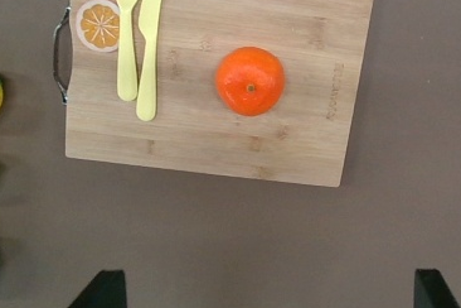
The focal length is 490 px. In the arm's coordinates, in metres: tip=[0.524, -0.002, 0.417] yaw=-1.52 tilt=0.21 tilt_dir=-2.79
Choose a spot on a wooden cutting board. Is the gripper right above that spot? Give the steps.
Wooden cutting board: at (216, 10)
Going straight down, the gripper lands at: (270, 53)
Error right in the image ≈ -0.059 m
Error up in the image ≈ 0.044 m
Image right, in the arm's axes = (cos(yaw), sin(yaw)) = (cos(-1.52), sin(-1.52)) = (0.051, -0.999)
Image up, in the arm's axes = (-sin(yaw), cos(yaw)) = (0.999, 0.051)
Move = error right · image right + error up · image up = -0.059 · (0.051, -0.999) + 0.044 · (0.999, 0.051) = (0.041, 0.061) m
Target = tip + move = (0.524, -0.002) + (0.041, 0.061) = (0.565, 0.059) m
Length of the move = √(0.041² + 0.061²) = 0.073 m
Lined up (within 0.02 m)? 0.073 ≥ 0.02, so no
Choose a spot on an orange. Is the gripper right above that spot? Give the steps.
Orange: at (250, 77)
Going straight down, the gripper lands at: (270, 53)
Error right in the image ≈ -0.022 m
Error up in the image ≈ -0.019 m
Image right, in the arm's axes = (cos(yaw), sin(yaw)) = (cos(-1.52), sin(-1.52)) = (0.051, -0.999)
Image up, in the arm's axes = (-sin(yaw), cos(yaw)) = (0.999, 0.051)
Move = error right · image right + error up · image up = -0.022 · (0.051, -0.999) + (-0.019) · (0.999, 0.051) = (-0.020, 0.021) m
Target = tip + move = (0.524, -0.002) + (-0.020, 0.021) = (0.504, 0.019) m
Length of the move = √((-0.020)² + 0.021²) = 0.029 m
Lined up (within 0.02 m)? 0.029 ≥ 0.02, so no
